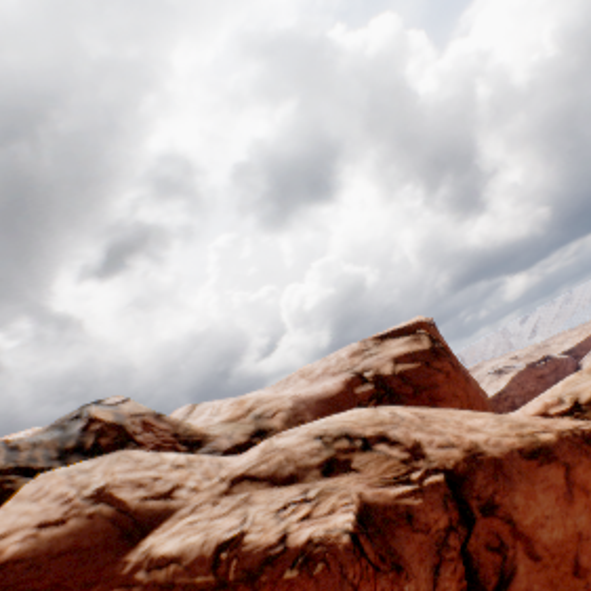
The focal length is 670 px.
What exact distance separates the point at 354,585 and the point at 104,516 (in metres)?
7.52

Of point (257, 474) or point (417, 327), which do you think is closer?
point (257, 474)

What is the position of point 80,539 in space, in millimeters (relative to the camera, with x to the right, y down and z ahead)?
(-5629, 6743, 18863)

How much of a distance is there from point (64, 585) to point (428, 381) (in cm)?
1663

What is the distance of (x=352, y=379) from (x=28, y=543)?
1400 cm

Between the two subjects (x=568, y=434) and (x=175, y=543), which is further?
(x=568, y=434)

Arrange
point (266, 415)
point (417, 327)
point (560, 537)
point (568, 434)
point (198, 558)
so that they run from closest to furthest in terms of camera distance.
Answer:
1. point (198, 558)
2. point (560, 537)
3. point (568, 434)
4. point (266, 415)
5. point (417, 327)

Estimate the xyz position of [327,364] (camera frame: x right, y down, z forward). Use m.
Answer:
(1.66, 3.47, 31.30)

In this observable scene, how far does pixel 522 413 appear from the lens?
133ft

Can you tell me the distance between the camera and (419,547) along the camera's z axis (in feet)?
56.7

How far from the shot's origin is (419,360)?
1190 inches

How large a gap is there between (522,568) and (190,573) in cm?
975

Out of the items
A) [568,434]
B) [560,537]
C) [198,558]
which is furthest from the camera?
[568,434]

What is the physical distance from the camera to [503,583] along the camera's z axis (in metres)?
18.9

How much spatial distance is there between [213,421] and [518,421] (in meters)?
11.9

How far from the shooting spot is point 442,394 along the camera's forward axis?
94.8 feet

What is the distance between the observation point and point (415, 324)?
32821 mm

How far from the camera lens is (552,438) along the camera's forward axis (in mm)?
22090

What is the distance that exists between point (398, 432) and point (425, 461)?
180 centimetres

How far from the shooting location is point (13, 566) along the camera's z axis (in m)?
18.4

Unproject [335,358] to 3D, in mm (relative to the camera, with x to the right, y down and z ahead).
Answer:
(2066, 3198, 31521)

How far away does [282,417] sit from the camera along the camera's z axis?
26.2m

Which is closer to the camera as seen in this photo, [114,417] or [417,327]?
[114,417]
